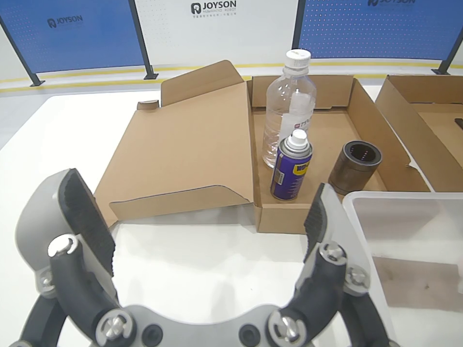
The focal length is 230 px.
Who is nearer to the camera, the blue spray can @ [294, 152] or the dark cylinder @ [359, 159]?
the blue spray can
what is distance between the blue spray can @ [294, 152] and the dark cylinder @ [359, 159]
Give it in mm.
122 mm
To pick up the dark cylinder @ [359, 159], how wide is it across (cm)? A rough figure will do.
5 cm
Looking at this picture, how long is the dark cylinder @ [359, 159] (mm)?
82 mm
